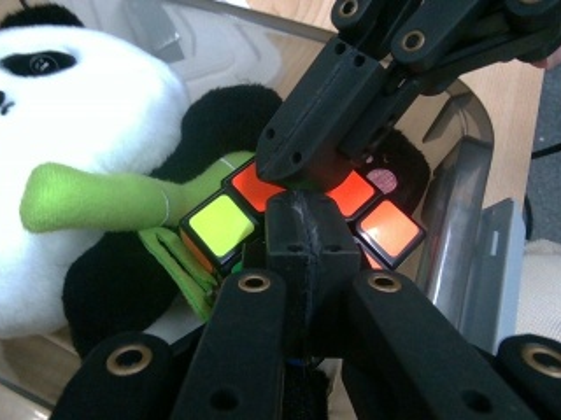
Question: Which one is closer up, the surface at (69, 205) or the surface at (190, 154)?
Answer: the surface at (69, 205)

Question: camera to the surface at (13, 146) distance pls
Answer: 0.123 metres

Question: Please identify which of the surface at (191, 287) and the surface at (544, 214) is nearest the camera.
Answer: the surface at (191, 287)

Question: I'd like the distance from the camera to the green bamboo stalk near (95, 198).
Answer: 0.105 metres

